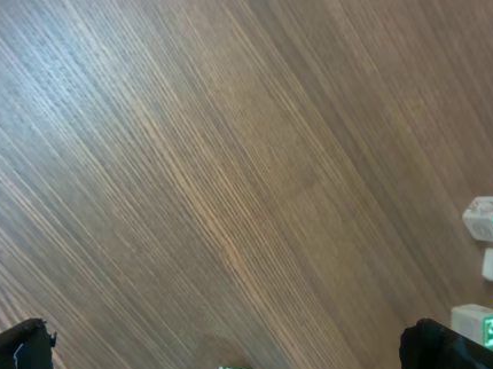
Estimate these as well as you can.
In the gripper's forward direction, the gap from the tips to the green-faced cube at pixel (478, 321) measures 17 cm.
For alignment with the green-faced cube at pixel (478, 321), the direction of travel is right.
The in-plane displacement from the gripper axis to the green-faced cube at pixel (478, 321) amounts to 21 cm right and 15 cm down.
